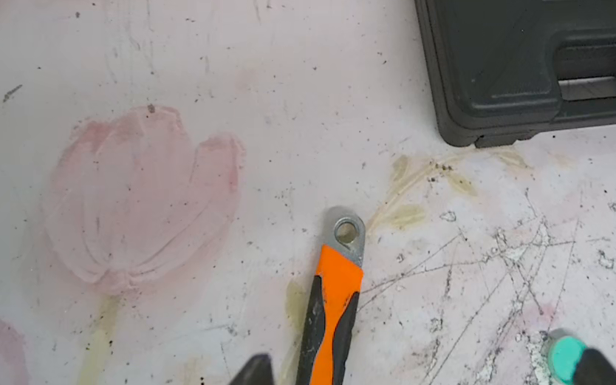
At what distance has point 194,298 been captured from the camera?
323mm

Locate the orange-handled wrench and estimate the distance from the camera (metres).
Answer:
(325, 359), 0.297 metres

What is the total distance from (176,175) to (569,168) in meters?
0.264

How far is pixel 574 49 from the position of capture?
0.293 m

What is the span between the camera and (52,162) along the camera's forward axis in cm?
34.6

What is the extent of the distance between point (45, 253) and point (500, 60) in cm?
28.3

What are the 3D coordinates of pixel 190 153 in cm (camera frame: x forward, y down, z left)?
(34.5, -2.6, 7.1)

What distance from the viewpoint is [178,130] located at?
349 millimetres

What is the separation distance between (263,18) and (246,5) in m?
0.016

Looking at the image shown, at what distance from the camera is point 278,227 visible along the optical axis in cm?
33.0

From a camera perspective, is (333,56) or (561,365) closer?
(561,365)

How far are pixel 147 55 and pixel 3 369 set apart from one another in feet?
0.593

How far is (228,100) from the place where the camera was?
35.2cm

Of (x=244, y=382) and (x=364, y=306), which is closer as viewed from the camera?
(x=244, y=382)

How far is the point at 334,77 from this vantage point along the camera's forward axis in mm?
354

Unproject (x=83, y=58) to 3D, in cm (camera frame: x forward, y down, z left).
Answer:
(36.3, -8.6, 14.3)

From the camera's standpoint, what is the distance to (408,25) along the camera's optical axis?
363 millimetres
